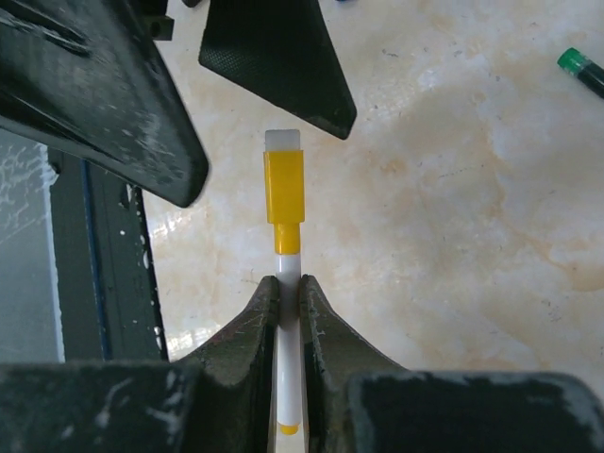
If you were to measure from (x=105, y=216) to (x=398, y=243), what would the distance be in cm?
26.9

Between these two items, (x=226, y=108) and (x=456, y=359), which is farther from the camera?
(x=226, y=108)

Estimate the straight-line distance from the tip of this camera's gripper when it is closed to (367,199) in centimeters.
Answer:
11.6

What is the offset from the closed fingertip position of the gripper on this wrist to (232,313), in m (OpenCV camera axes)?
(-0.045, 0.040, 0.139)

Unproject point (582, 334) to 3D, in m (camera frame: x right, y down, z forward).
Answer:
(0.131, 0.051, 0.188)

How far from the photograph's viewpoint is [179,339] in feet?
1.013

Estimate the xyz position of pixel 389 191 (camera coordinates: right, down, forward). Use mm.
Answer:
(52, -21, 243)

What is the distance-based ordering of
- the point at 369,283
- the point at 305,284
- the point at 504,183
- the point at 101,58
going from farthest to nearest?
the point at 369,283 → the point at 504,183 → the point at 305,284 → the point at 101,58

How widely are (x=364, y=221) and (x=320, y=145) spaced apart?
0.061m

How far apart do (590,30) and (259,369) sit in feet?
0.771

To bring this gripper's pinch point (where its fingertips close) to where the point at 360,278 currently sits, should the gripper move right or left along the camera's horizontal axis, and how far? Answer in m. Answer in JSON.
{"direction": "right", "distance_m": 0.039}

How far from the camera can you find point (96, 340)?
13.64 inches

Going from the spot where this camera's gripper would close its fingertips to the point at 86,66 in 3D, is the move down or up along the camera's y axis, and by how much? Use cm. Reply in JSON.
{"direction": "up", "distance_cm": 5.5}

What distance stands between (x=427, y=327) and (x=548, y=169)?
0.337 feet

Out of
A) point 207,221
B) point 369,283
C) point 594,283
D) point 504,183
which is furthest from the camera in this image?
point 207,221

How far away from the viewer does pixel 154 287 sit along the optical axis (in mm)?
330

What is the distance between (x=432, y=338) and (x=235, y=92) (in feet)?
0.733

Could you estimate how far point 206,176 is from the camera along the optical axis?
8.9 centimetres

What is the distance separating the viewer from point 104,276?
1.173 feet

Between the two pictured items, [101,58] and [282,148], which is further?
[282,148]

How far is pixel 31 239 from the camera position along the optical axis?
0.416m

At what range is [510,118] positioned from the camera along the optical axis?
0.707 feet

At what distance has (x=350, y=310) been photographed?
0.246 meters

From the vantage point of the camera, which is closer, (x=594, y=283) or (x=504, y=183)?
(x=594, y=283)

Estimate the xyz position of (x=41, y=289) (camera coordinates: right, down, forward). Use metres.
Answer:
(-0.255, 0.061, 0.396)

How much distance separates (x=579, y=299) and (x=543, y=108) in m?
0.098

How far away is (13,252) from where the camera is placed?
0.429 meters
